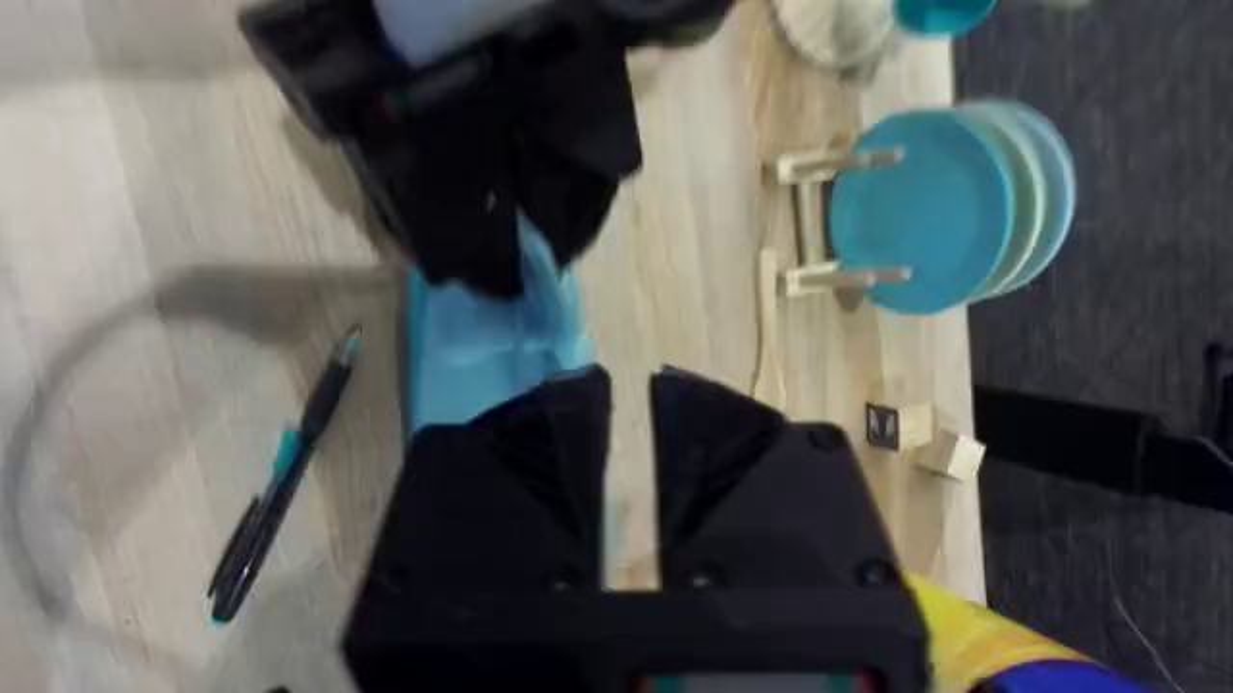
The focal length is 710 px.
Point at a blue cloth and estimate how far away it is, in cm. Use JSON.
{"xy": [490, 345], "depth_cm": 27.7}
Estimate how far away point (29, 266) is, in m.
0.286
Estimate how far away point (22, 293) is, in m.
0.286
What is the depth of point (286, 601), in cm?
34.0
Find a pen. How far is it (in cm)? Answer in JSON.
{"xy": [259, 526], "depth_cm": 32.5}
